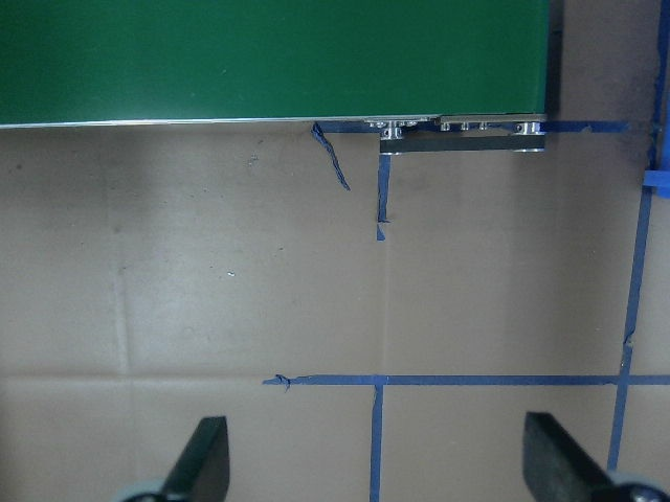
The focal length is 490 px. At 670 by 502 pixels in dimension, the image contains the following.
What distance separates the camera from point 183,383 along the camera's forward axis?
1.579 feet

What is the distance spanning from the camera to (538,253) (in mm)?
454

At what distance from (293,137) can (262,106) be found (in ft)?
0.25

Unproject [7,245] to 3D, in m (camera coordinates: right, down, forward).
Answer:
(-0.310, -0.005, 0.456)

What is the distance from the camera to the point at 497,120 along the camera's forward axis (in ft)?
1.18

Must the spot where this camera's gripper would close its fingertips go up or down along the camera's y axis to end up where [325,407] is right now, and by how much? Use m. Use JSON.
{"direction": "down", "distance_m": 0.098}

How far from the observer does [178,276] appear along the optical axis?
46.1 centimetres

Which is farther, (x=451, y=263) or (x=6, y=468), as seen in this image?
(x=6, y=468)

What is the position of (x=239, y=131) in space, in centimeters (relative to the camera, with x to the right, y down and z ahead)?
(-8.7, -10.7, 43.5)

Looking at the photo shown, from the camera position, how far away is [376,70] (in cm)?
35.7

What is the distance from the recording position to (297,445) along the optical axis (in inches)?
19.41

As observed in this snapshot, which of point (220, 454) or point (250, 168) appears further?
point (250, 168)

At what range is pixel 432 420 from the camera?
1.597 feet

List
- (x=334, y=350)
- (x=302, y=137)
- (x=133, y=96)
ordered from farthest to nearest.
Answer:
(x=334, y=350) > (x=302, y=137) > (x=133, y=96)

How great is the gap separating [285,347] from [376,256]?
0.13 m

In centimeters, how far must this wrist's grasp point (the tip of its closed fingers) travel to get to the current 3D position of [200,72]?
29.6

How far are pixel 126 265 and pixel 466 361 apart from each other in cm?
33.8

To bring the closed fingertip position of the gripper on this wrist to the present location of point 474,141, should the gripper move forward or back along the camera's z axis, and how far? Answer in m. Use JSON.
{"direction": "forward", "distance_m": 0.212}

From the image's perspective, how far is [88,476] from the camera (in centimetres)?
50.2

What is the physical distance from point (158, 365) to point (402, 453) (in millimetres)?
259

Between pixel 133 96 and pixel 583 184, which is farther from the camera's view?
pixel 583 184

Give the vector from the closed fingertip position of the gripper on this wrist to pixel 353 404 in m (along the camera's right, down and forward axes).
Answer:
(0.004, 0.095, 0.324)

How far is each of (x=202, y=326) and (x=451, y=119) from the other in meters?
0.29

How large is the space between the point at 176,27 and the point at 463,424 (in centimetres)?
43.6

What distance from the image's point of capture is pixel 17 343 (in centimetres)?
47.5

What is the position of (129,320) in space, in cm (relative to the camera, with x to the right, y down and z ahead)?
(-20.0, 6.7, 46.9)

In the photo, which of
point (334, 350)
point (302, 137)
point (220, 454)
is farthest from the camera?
point (334, 350)
